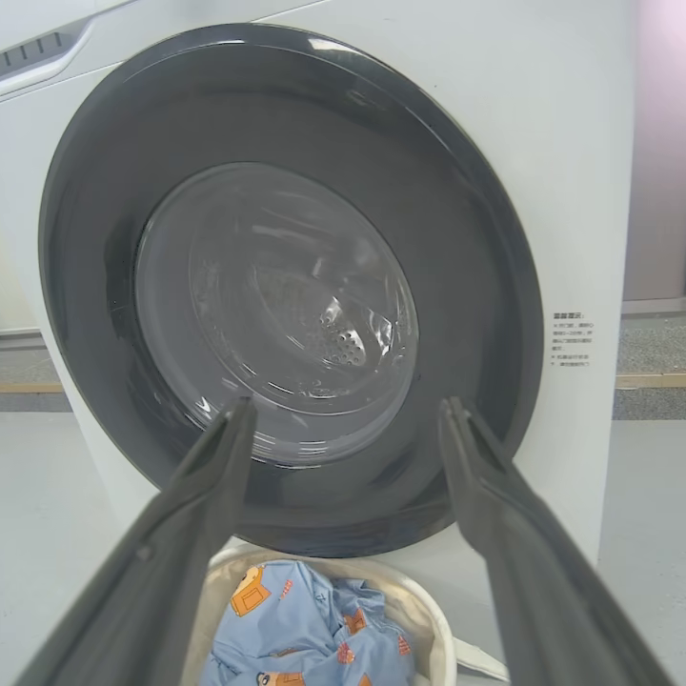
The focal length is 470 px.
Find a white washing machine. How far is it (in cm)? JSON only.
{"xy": [307, 187], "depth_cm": 39.2}
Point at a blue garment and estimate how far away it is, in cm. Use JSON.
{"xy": [307, 632], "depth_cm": 43.0}
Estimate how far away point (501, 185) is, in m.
0.312
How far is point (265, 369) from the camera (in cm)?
51.6
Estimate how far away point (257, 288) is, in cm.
47.9
